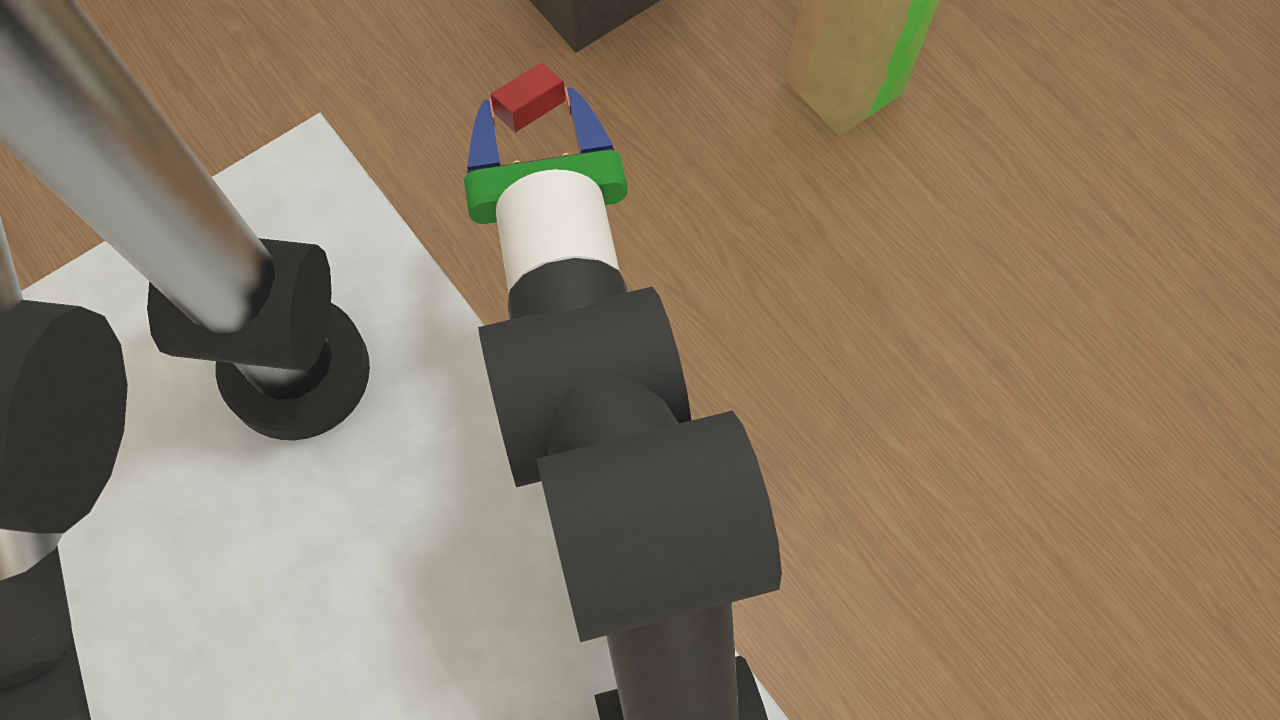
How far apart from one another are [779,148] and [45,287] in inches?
52.13

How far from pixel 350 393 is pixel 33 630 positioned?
447 millimetres

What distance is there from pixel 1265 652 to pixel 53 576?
5.766 ft

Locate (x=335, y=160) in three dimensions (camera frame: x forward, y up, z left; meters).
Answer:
(1.084, 0.187, 0.286)

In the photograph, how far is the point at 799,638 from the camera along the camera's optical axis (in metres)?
1.75

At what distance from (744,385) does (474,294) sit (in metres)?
0.48

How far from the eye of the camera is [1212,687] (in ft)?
5.68

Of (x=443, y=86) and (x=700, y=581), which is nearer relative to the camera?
(x=700, y=581)

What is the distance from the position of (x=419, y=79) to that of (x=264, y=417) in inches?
50.18

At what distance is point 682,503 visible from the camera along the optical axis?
580 mm

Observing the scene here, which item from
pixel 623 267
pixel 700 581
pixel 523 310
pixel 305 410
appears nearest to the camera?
pixel 700 581

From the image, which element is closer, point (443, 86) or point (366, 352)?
point (366, 352)

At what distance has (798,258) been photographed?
1.98 m

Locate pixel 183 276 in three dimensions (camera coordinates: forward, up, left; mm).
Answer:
(721, 52, 285)

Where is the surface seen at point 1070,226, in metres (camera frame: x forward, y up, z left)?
(2.008, 0.232, -0.749)

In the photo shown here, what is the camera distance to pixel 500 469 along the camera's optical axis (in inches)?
38.54

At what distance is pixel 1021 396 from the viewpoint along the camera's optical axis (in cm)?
189.4

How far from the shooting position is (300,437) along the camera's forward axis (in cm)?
97.7

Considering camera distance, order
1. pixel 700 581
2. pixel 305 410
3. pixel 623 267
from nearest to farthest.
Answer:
1. pixel 700 581
2. pixel 305 410
3. pixel 623 267

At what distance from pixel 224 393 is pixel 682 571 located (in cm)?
53.7

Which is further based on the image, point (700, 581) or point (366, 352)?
point (366, 352)

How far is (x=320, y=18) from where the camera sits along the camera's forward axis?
2.14 meters

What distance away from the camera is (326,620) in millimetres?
932
